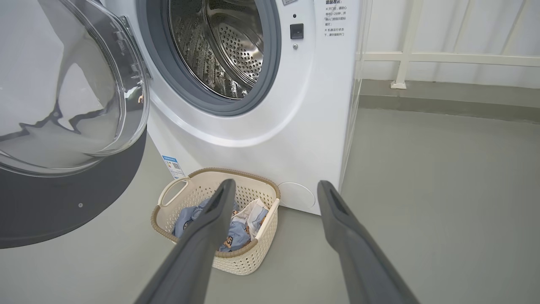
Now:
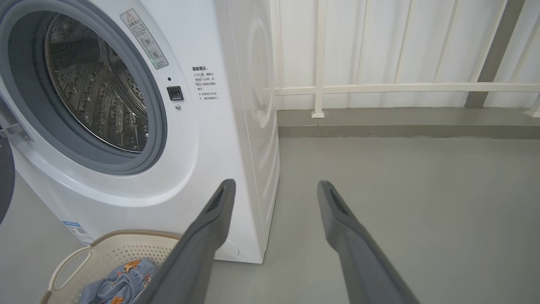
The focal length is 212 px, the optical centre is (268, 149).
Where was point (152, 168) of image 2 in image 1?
[252, 111]
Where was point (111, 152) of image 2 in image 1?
[213, 95]
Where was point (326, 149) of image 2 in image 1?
[404, 123]
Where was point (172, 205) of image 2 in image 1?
[264, 148]
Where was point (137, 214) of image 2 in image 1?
[230, 154]
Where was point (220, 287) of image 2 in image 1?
[294, 232]
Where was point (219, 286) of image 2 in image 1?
[293, 230]
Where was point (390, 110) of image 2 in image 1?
[487, 88]
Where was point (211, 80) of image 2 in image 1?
[342, 14]
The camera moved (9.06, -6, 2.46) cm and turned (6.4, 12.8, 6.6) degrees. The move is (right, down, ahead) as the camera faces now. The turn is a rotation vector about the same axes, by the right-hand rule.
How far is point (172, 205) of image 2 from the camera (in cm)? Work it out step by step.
In image 1: (264, 148)
Lens distortion: small
With the camera's turn undone = (264, 148) rotated by (-6.4, -12.8, -6.6) degrees = (217, 175)
Parallax in x = 217 - 172 = 45 px
Pixels from centre = 217 - 268 = -51 px
Depth = (focal length * move right - pixels from centre * move ahead) / parallax = (212 * 9.06 - (-51) * 2.46) / 45 = (1920.72 - (-125.46)) / 45 = 2046.18 / 45 = 45.5 cm
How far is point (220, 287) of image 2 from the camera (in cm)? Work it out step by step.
In image 1: (294, 232)
Lens distortion: small
With the camera's turn undone = (294, 232) rotated by (-6.4, -12.8, -6.6) degrees = (258, 259)
Parallax in x = 258 - 220 = 38 px
Pixels from centre = 258 - 268 = -10 px
Depth = (focal length * move right - pixels from centre * move ahead) / parallax = (212 * 9.06 - (-10) * 2.46) / 38 = (1920.72 - (-24.6)) / 38 = 1945.32 / 38 = 51.2 cm
